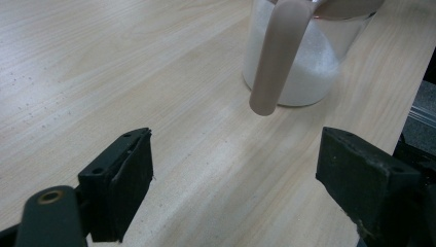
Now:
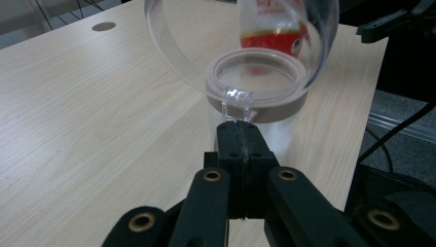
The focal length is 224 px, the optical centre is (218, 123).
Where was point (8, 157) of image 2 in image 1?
[14, 54]
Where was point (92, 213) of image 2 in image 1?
[102, 118]
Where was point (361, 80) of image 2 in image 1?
[422, 29]
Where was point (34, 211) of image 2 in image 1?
[39, 108]
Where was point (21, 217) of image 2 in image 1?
[25, 111]
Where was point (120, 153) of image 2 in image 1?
[138, 66]
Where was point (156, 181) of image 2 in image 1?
[177, 97]
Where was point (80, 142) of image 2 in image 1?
[94, 50]
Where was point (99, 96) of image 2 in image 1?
[117, 9]
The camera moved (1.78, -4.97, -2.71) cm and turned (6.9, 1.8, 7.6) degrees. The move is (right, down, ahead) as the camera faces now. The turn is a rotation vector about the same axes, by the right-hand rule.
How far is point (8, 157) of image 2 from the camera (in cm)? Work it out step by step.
Same point in image 1: (14, 54)
Lens distortion: small
Corrected for the turn = (14, 54) rotated by (-6.9, -1.8, -7.6) degrees = (0, 109)
Disparity in y = 109 − 157 = -48 px
Pixels from centre = 109 − 123 = -14 px
Depth = (focal length × move down − pixels from centre × move ahead) / disparity = (224 × (-4.97) − (-14) × (-2.71)) / (-48) = (-1113.28 − 37.94) / (-48) = -1151.22 / (-48) = 24.0 cm
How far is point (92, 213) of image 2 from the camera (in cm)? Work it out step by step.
Same point in image 1: (102, 118)
Lens distortion: small
Corrected for the turn = (102, 118) rotated by (-6.9, -1.8, -7.6) degrees = (94, 161)
Disparity in y = 161 − 213 = -52 px
Pixels from centre = 161 − 123 = 38 px
Depth = (focal length × move down − pixels from centre × move ahead) / disparity = (224 × (-4.97) − 38 × (-2.71)) / (-52) = (-1113.28 − (-102.98)) / (-52) = -1010.3 / (-52) = 19.4 cm
